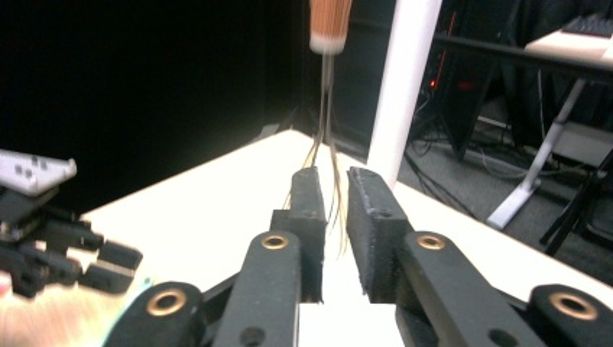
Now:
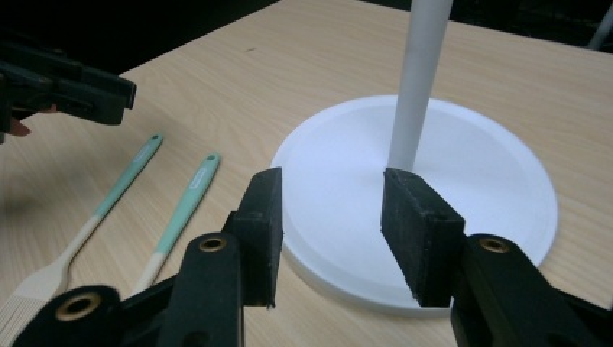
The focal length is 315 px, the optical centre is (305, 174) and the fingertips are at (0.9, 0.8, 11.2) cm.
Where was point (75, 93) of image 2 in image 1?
[97, 274]
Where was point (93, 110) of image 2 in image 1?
[107, 287]
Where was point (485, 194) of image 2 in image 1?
out of view
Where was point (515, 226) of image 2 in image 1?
out of view
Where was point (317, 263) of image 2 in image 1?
out of view
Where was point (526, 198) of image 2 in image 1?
out of view
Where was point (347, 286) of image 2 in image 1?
out of view
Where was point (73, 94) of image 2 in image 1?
[95, 275]
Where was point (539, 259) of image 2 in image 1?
out of view
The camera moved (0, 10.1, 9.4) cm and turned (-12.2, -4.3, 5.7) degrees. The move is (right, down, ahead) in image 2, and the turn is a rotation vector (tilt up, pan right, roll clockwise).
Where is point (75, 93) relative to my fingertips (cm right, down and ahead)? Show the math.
In image 1: (97, 274)
Lens distortion: small
Without the rotation = (97, 274) rotated by (12.2, 4.3, -5.7) degrees = (145, 218)
Parallax in y = 218 - 93 = 125 px
Pixels from centre = 218 - 174 = 44 px
Depth = (focal length * move down - pixels from centre * move ahead) / parallax = (315 * 10.1 - 44 * 9.4) / 125 = (3181.5 - 413.6) / 125 = 2767.9 / 125 = 22.1 cm
Right of the camera ~ -16.3 cm
Down from the camera ~ -5.8 cm
From the fingertips = (right, down, depth) - fingertips = (-16.3, -5.8, 22.1) - (0.9, 0.8, 11.2) = (-17.2, -6.6, 10.9) cm
Between the fingers? no
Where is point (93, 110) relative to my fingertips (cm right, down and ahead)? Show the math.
In image 1: (107, 287)
Lens distortion: small
Without the rotation = (107, 287) rotated by (12.2, 4.3, -5.7) degrees = (156, 229)
Parallax in y = 229 - 110 = 119 px
Pixels from centre = 229 - 174 = 55 px
Depth = (focal length * move down - pixels from centre * move ahead) / parallax = (315 * 10.1 - 55 * 9.4) / 119 = (3181.5 - 517) / 119 = 2664.5 / 119 = 22.4 cm
Right of the camera = (x - centre x) * depth / focal length = (93 - 305) * 22.4 / 315 = -15.1 cm
Down from the camera = (y - centre y) * depth / focal length = (110 - 174) * 22.4 / 315 = -4.6 cm
From the fingertips = (right, down, depth) - fingertips = (-15.1, -4.6, 22.4) - (0.9, 0.8, 11.2) = (-16.0, -5.4, 11.2) cm
Between the fingers? no
